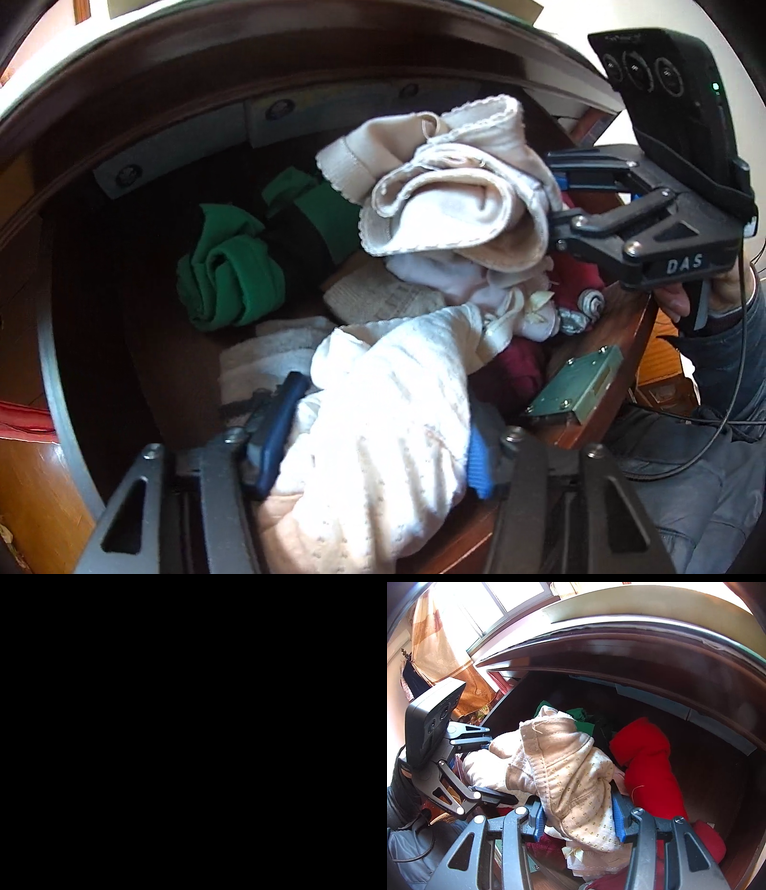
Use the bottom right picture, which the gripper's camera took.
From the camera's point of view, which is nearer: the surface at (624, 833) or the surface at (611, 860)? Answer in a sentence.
Comparing how far the surface at (624, 833) and the surface at (611, 860) are from the camera, the nearer is the surface at (624, 833).
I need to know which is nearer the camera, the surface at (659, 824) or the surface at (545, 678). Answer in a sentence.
Between the surface at (659, 824) and the surface at (545, 678), the one closer to the camera is the surface at (659, 824).
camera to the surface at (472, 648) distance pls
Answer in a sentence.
The surface at (472, 648) appears at a camera distance of 49.9 inches.
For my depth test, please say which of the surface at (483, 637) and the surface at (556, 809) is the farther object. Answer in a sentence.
Of the surface at (483, 637) and the surface at (556, 809), the camera is farther from the surface at (483, 637).
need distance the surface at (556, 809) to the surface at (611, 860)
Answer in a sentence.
Measured in 3D, the distance from the surface at (556, 809) to the surface at (611, 860) is 2.7 inches.
